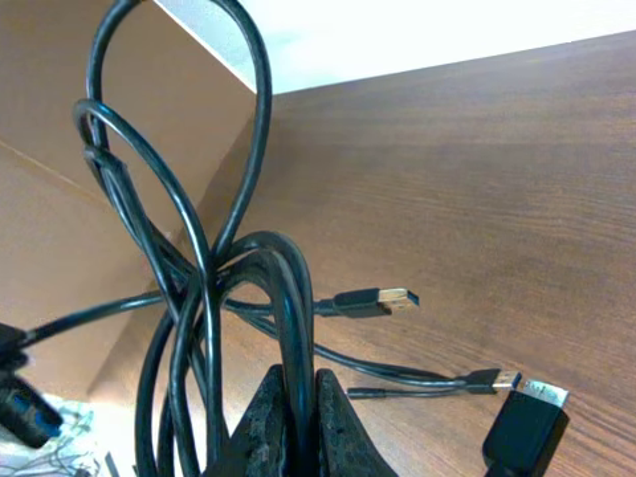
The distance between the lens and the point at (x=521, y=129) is 50 cm.
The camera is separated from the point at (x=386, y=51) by 70 cm.
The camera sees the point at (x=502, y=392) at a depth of 38 cm.
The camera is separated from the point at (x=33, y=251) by 84 cm.
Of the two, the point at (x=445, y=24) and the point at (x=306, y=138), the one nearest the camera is the point at (x=445, y=24).
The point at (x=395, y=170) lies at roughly 61 cm from the camera.
